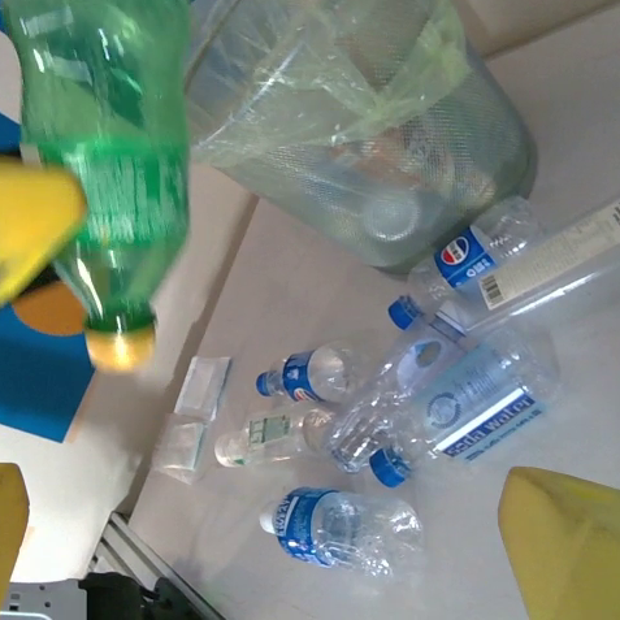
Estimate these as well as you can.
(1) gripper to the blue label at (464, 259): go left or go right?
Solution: right
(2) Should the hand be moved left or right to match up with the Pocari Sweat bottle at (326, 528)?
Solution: right
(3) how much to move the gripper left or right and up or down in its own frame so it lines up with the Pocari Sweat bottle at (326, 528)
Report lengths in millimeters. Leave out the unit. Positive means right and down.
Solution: (56, 285)
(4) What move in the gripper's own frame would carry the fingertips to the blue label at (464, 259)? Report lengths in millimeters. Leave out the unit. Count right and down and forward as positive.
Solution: (176, 88, 346)
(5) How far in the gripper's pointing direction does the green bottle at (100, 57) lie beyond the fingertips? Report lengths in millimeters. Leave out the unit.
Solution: 122
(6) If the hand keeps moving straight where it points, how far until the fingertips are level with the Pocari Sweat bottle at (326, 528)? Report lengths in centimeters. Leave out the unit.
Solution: 23.1
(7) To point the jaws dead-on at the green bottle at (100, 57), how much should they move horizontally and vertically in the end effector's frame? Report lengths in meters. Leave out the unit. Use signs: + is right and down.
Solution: (-0.055, -0.071)
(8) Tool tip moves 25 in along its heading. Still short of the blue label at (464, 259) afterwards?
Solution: No.
